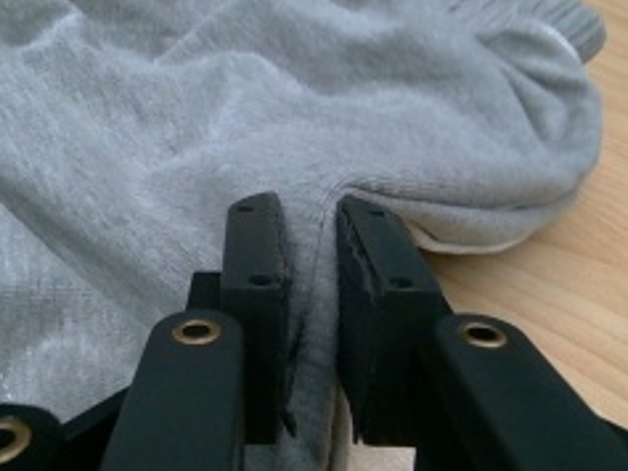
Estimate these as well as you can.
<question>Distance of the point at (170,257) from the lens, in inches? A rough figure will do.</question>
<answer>5 inches</answer>
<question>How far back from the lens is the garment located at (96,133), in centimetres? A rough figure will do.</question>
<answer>15 centimetres</answer>
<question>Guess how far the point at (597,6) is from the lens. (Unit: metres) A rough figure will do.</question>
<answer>0.37 metres</answer>
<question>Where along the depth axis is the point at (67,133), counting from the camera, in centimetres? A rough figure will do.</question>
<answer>14 centimetres</answer>
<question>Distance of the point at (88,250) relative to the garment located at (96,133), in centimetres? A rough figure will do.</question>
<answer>5 centimetres</answer>
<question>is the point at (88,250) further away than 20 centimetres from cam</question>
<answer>nope</answer>
